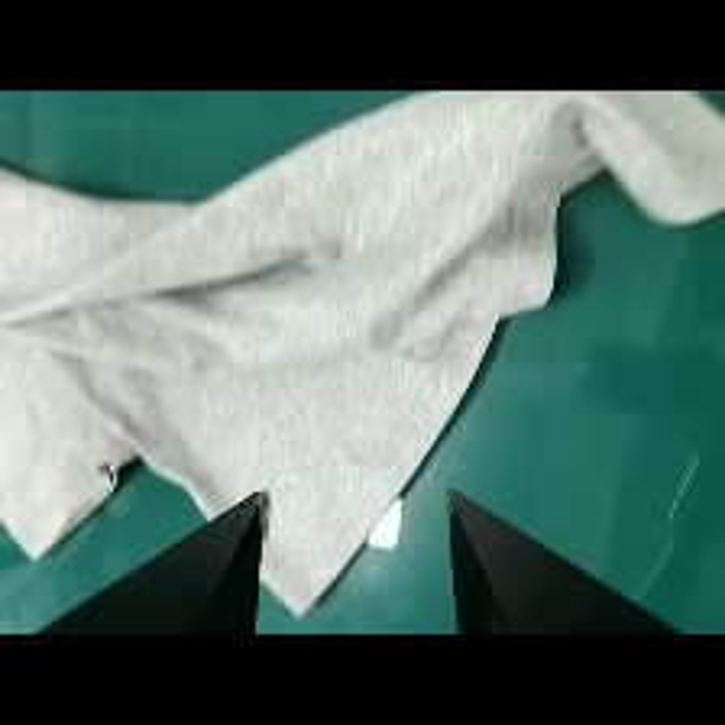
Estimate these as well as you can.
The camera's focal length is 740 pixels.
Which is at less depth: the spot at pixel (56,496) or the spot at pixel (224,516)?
the spot at pixel (224,516)
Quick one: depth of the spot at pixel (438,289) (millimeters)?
383 mm
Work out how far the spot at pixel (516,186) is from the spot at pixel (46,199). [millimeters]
299 mm
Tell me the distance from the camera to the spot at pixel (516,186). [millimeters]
353 mm
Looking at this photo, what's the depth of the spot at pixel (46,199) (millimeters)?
480 mm
